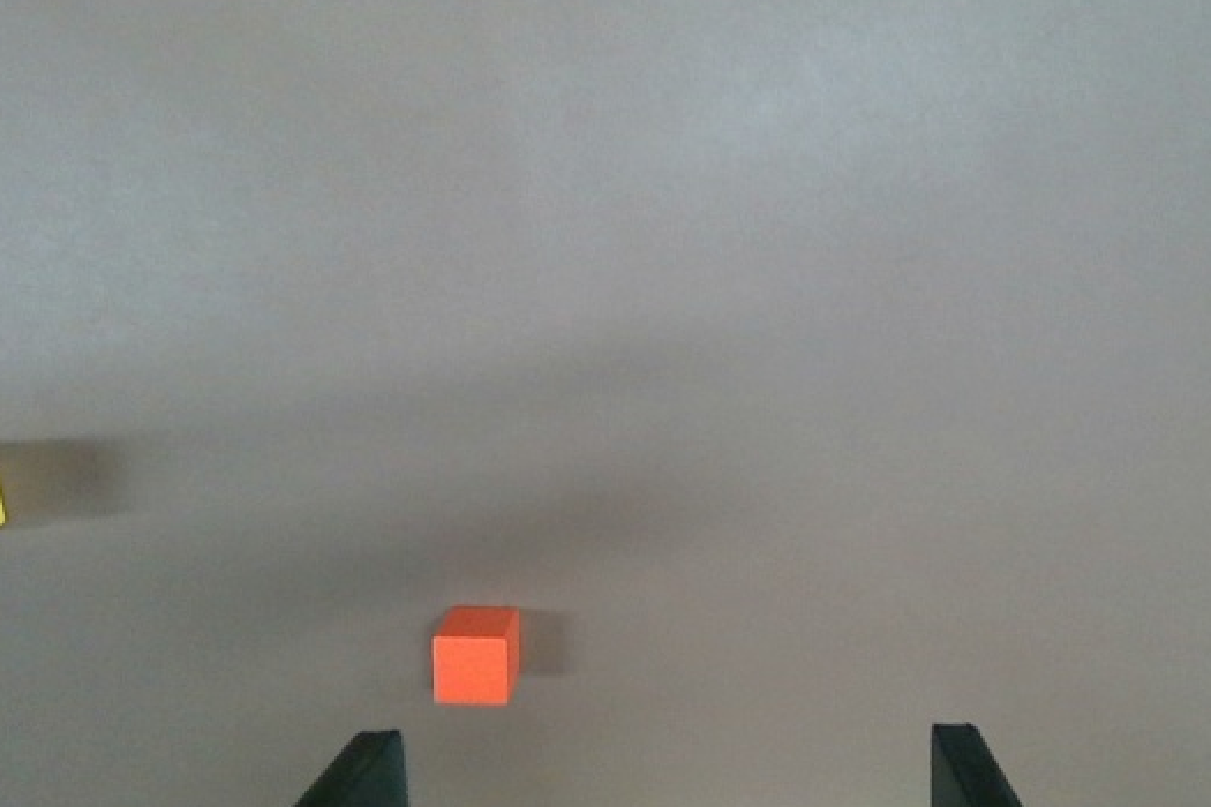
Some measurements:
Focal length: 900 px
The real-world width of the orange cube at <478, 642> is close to 5.5 cm.
